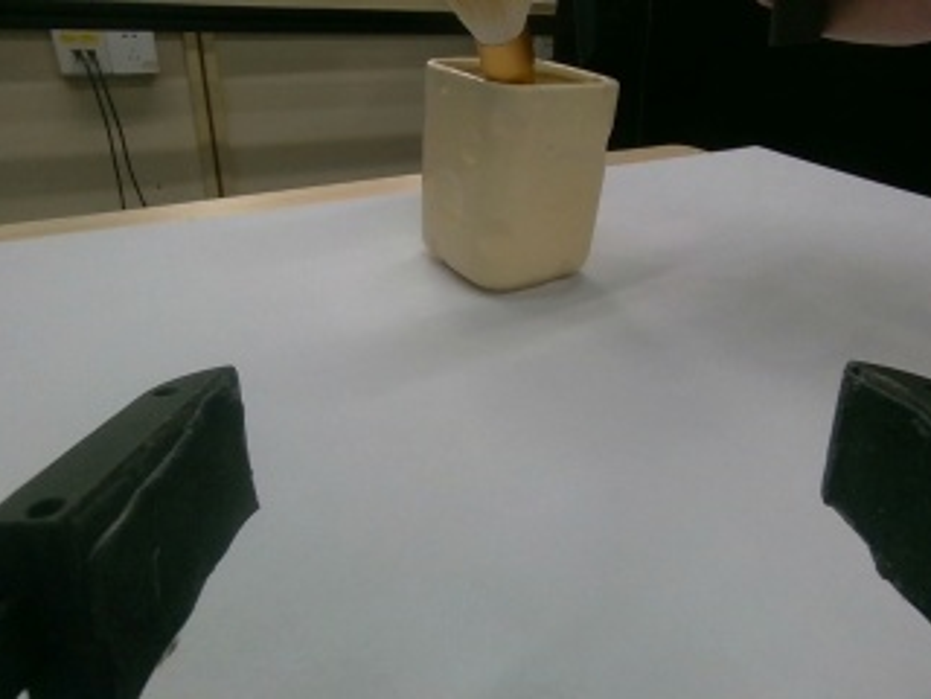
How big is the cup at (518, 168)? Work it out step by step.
Physical span: about 10.3 cm
Edge pixels: (514, 287), (522, 87)
Apparent span = sqrt((522 - 514)^2 + (287 - 87)^2) = 200 px
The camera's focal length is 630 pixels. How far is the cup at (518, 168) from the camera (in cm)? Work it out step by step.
Distance = focal length * physical span / apparent span = 630 * 10.3 / 200 = 32.4 cm
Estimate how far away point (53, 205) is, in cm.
127.7
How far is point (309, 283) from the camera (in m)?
0.346
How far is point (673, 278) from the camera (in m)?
0.386
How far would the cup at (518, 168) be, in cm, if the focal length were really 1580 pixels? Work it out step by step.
Distance = focal length * physical span / apparent span = 1580 * 10.3 / 200 = 81.4 cm
